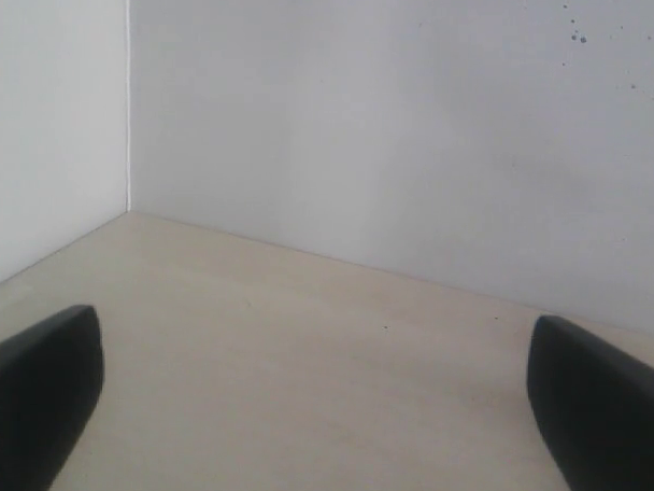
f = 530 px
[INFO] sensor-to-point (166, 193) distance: 78.3 centimetres
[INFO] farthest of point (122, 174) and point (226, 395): point (122, 174)
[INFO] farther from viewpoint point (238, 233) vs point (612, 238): point (238, 233)
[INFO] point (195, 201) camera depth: 77.6 centimetres
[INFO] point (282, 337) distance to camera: 56.8 centimetres
